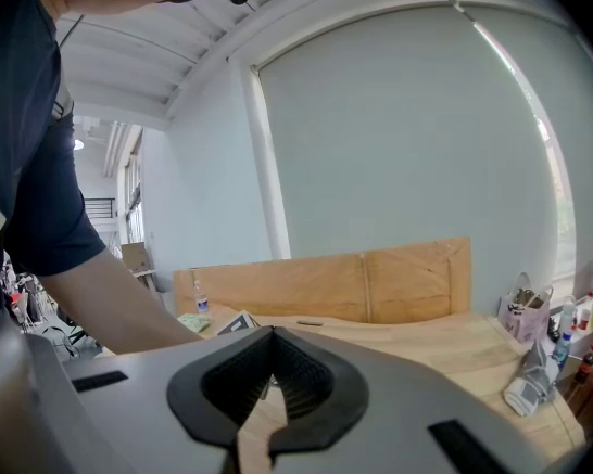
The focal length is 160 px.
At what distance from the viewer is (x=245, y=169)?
92.2cm

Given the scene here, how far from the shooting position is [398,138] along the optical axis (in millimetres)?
739

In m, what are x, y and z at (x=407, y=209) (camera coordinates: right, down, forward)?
(0.559, -0.142, 0.754)

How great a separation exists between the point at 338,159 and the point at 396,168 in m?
0.312

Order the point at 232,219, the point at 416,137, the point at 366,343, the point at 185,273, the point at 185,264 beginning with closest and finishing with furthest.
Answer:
the point at 366,343 < the point at 416,137 < the point at 232,219 < the point at 185,273 < the point at 185,264

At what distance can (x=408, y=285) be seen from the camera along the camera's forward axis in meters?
0.546

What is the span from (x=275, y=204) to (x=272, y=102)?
79.8cm

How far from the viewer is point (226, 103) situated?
39.08 inches

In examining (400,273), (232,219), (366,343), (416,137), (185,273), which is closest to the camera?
(366,343)

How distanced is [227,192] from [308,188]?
0.525 m

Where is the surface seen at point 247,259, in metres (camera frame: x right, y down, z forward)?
(-0.298, 0.137, 0.956)

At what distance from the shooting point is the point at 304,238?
3.255ft

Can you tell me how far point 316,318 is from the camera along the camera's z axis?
0.672m

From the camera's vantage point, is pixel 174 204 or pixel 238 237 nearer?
pixel 238 237

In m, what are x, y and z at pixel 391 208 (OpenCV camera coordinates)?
(0.483, -0.147, 0.786)

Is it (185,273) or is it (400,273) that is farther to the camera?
(185,273)

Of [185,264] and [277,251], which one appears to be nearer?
[277,251]

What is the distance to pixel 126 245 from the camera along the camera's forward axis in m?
1.562

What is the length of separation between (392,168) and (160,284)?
2.711 m

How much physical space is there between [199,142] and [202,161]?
0.682 ft

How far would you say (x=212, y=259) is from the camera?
1.129 m

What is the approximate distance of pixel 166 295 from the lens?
1.376 meters

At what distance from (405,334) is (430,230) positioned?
0.541 metres
